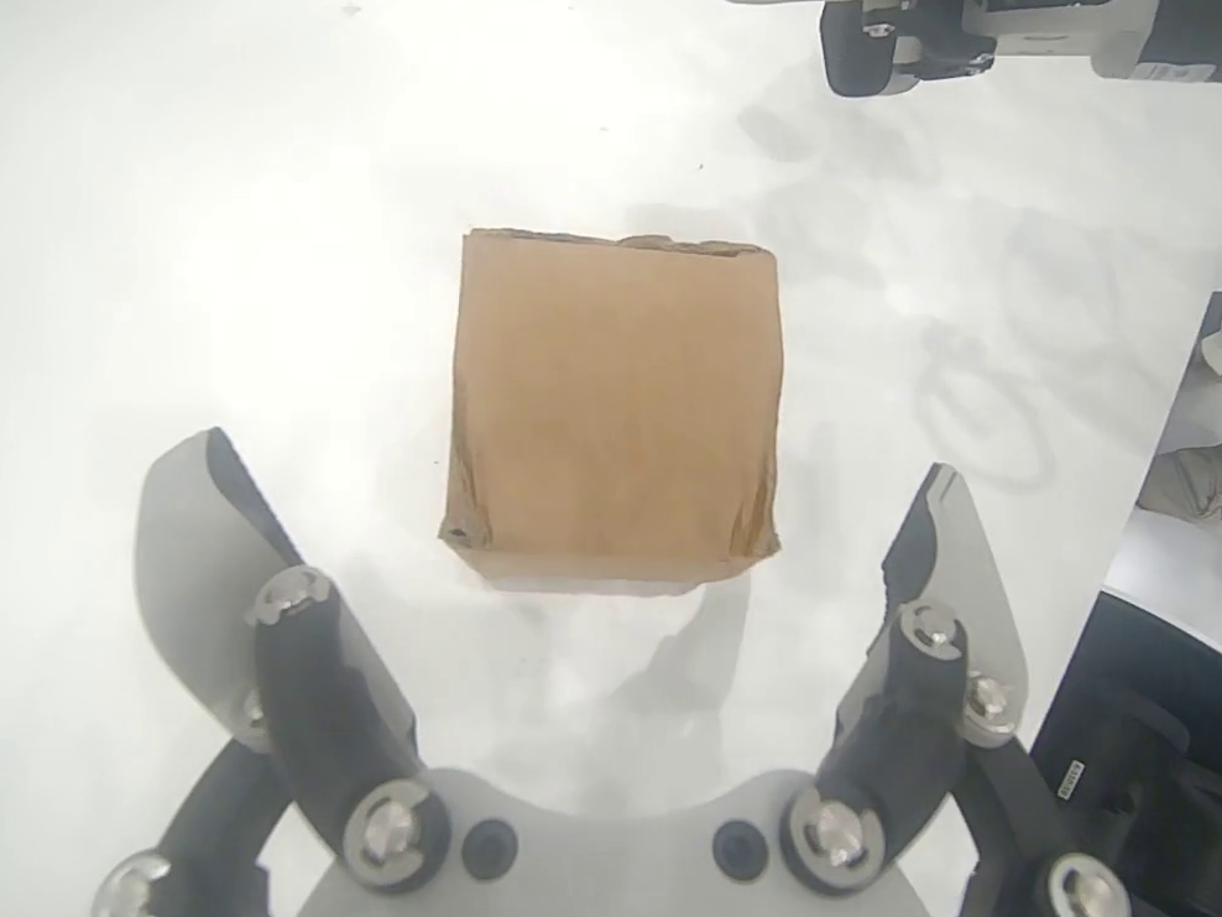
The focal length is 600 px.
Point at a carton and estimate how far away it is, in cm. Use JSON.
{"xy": [610, 404], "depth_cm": 12.3}
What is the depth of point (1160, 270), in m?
0.269
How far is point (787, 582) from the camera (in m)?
0.212
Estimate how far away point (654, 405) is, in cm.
12.3
